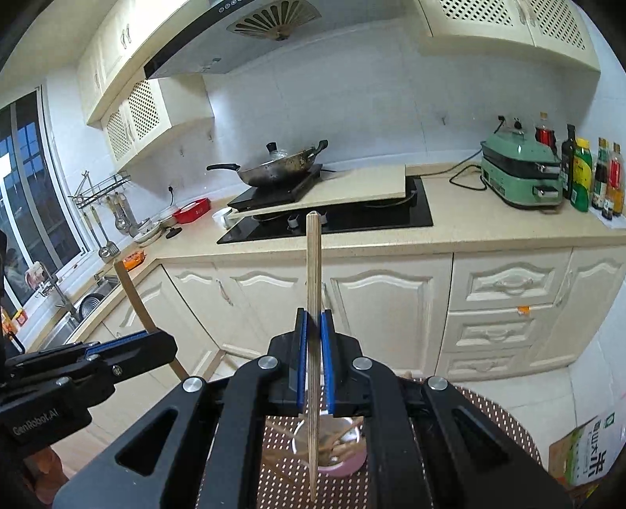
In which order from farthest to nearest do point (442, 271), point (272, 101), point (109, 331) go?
point (272, 101), point (109, 331), point (442, 271)

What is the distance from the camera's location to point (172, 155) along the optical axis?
1320 mm

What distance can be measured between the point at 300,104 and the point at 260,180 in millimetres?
451

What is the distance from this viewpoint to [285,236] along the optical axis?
0.750m

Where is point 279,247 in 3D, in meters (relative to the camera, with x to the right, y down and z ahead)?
(-0.098, -0.022, 0.713)

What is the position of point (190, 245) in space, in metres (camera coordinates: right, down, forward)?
(-0.536, -0.041, 0.972)

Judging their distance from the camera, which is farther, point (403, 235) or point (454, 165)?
point (454, 165)

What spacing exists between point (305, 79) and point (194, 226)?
93.5 centimetres

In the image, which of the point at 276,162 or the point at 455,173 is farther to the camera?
the point at 455,173

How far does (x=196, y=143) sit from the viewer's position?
1223 mm

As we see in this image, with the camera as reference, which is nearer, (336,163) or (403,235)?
(403,235)

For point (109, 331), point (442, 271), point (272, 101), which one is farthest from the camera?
point (272, 101)

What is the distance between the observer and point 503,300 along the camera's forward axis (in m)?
0.541

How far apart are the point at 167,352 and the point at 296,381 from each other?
0.261ft

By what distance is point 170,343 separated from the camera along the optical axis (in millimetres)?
107

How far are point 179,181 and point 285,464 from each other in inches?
65.68

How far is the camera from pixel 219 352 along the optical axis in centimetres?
132.8

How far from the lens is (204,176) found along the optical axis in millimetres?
1344

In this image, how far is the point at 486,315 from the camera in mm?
588

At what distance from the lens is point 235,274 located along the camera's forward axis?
845mm

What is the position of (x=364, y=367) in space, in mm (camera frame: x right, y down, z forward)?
(18, 39, 76)

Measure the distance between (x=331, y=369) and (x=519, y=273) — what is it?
684 mm

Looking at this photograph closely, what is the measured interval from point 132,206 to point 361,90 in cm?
156.1
